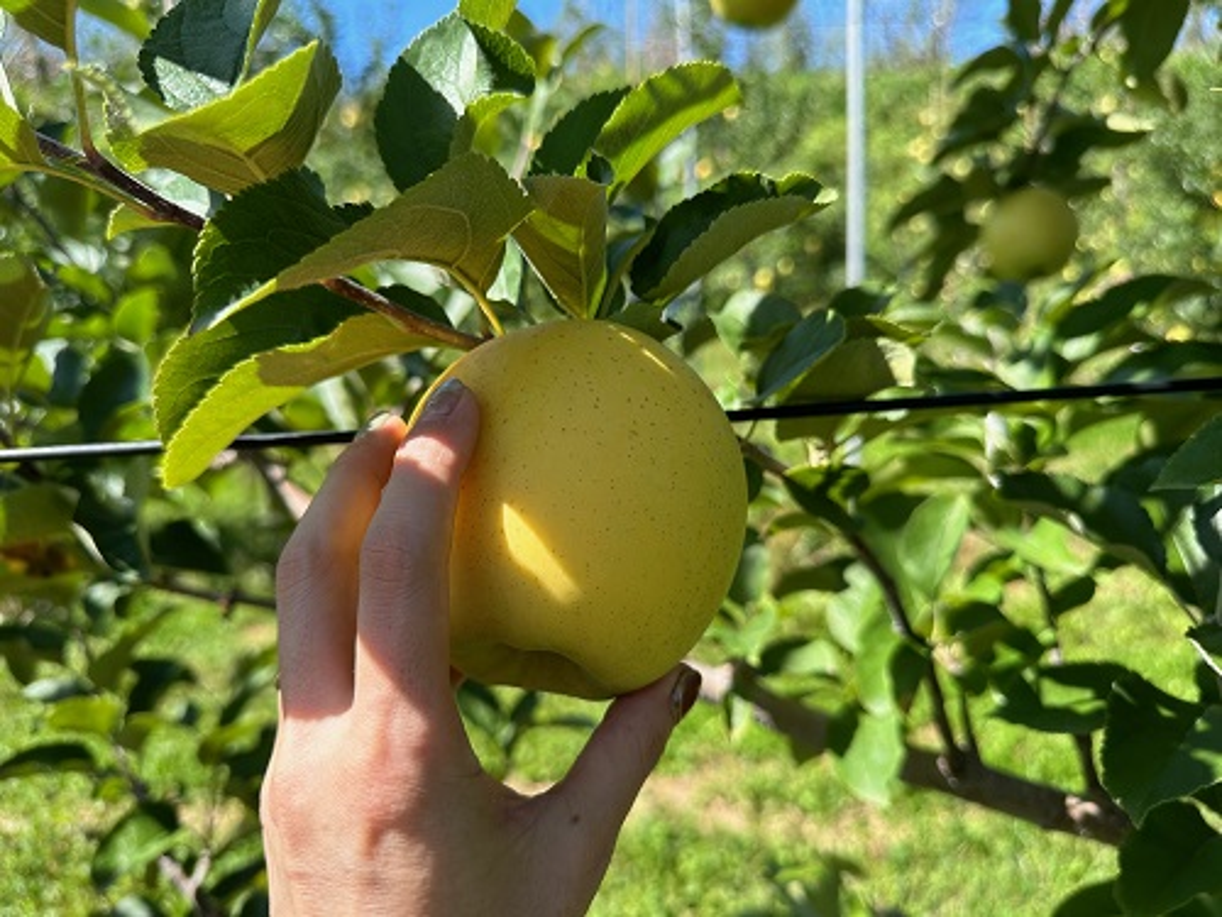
(1) Can you tell how far the wooden branch at pixel (934, 766) is from the camera, in inches? Reply in plain English.
Solution: Maybe 33.7 in.
(2) What's the camera depth reading for the apple leaf at pixel (426, 228), in inches? Reply in plain English.
Solution: Close to 19.9 in.
(3) Please report the distance between the lens and the yellow apple at pixel (590, 512). (in inches) Reply in plain English.
Solution: Roughly 20.4 in from the viewpoint.
(4) How far from the camera would you say the twig at pixel (194, 223) is, in inches? Reply in plain English.
Solution: 22.2 in or so.
(5) The twig at pixel (194, 223) and the apple leaf at pixel (426, 228): distance, in inches? Reply in plain English.
Solution: Around 3.4 in, point to point.
